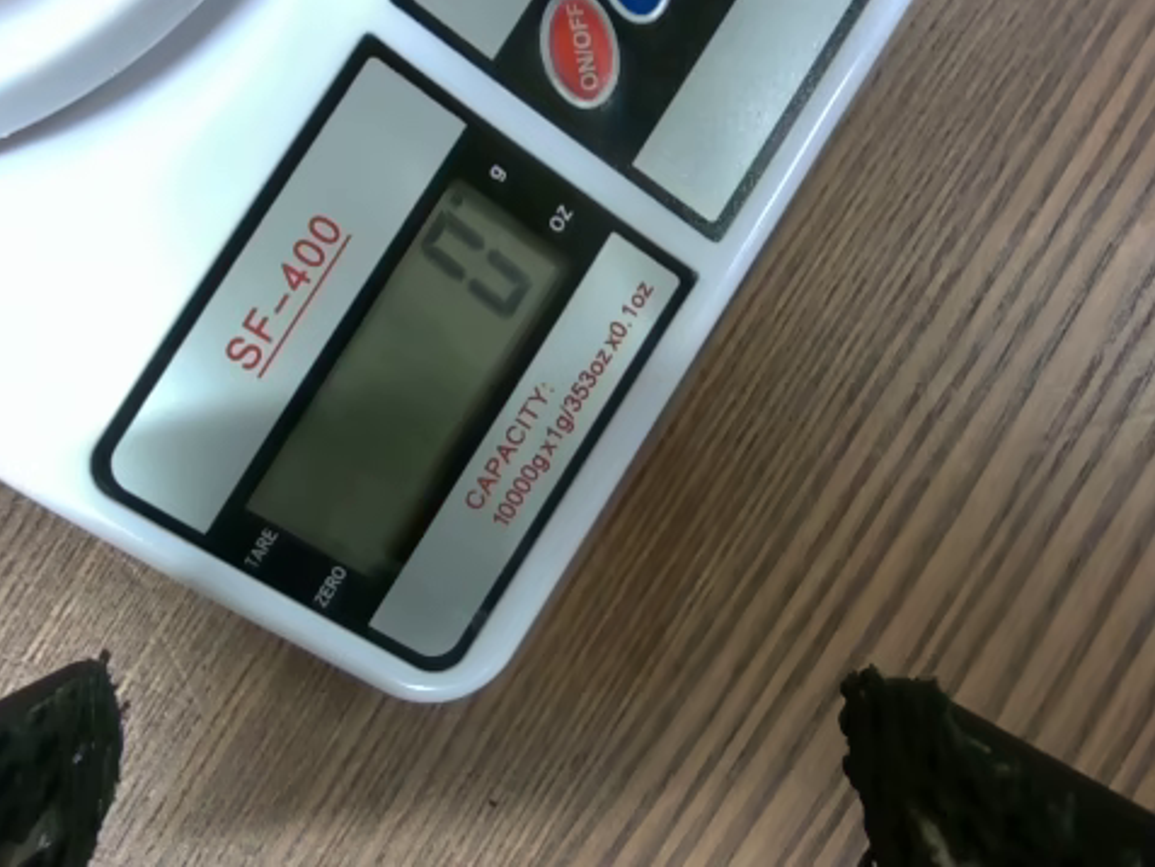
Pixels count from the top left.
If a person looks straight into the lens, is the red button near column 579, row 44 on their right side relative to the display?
No.
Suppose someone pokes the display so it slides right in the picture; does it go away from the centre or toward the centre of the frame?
Toward the centre.
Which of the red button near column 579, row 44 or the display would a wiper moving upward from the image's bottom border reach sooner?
The display.
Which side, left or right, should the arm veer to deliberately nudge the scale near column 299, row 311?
Left.
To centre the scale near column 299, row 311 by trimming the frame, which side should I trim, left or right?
Right.
